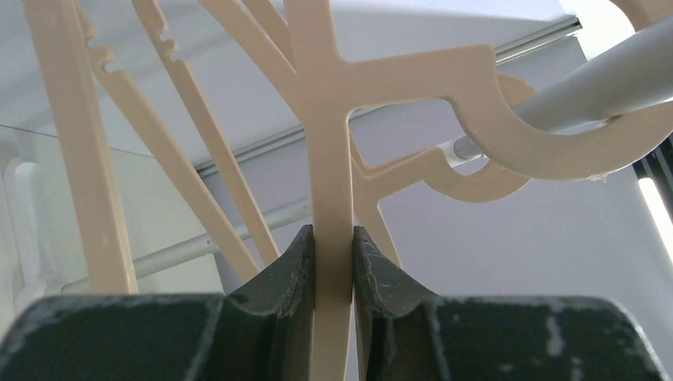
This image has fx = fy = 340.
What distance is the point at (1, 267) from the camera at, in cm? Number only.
39.9
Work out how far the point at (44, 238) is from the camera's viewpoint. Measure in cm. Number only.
44.3
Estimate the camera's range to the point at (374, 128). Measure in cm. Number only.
80.8
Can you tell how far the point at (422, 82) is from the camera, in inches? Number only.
4.8
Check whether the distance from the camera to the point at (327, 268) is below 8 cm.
no
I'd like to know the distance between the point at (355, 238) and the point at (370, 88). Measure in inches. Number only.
2.1
